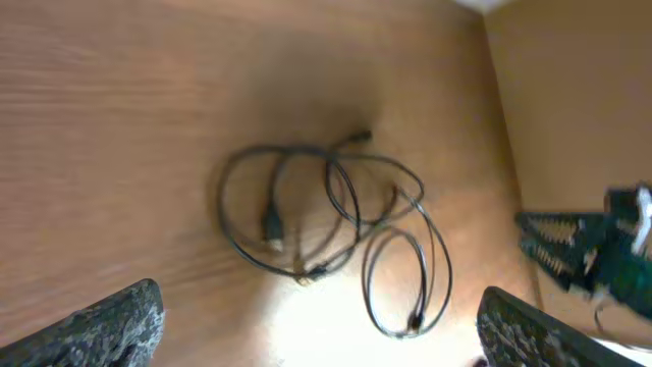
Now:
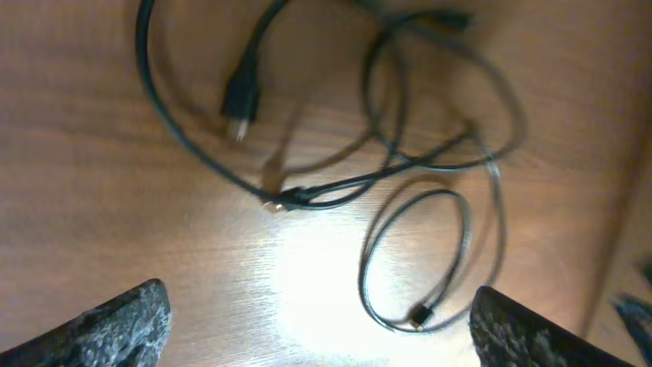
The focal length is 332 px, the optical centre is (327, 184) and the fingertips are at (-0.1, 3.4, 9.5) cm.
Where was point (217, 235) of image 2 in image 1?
[279, 312]
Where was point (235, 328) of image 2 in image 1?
out of view
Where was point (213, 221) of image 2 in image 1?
[274, 304]
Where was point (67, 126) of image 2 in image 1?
[195, 277]
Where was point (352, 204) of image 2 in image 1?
[347, 263]
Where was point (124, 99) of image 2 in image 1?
[218, 250]
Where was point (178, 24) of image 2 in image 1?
[231, 200]
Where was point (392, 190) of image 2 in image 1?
[366, 246]
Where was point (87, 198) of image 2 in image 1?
[211, 314]
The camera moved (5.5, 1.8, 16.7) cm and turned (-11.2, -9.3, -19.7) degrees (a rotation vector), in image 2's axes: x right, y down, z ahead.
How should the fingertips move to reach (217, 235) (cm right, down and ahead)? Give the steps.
Same point in image 1: (279, 312)
Lens distortion: small
With the camera's turn undone = (279, 312) rotated by (11.2, 9.3, 19.7) degrees = (306, 228)
Disparity in x = 306 - 217 = 89 px
Pixels from centre = 306 - 327 = -21 px
Depth = (focal length * move right - pixels from centre * move ahead) / disparity = (332 * 5.5 - (-21) * 16.7) / 89 = (1826 - (-350.7)) / 89 = 2176.7 / 89 = 24.5 cm
Right of the camera = (x - centre x) * depth / focal length = (217 - 327) * 24.5 / 332 = -8.1 cm
Down from the camera = (y - centre y) * depth / focal length = (235 - 184) * 24.5 / 332 = 3.8 cm
Offset = (right, down, depth) - fingertips = (-8.1, 3.8, 24.5) - (-0.1, 3.4, 9.5) = (-8.0, 0.4, 15.0) cm
Would closing now pinch that exact spot? no
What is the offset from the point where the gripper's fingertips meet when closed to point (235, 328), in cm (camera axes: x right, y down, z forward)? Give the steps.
Same point in image 1: out of view, so can't triangulate
Depth by eye ≈ 25.8 cm
Right of the camera = (x - centre x) * depth / focal length = (235 - 327) * 25.8 / 332 = -7.1 cm
Down from the camera = (y - centre y) * depth / focal length = (328 - 184) * 25.8 / 332 = 11.2 cm
Offset = (right, down, depth) - fingertips = (-7.1, 11.2, 25.8) - (-0.1, 3.4, 9.5) = (-7.0, 7.8, 16.3) cm
Would closing now pinch that exact spot? no
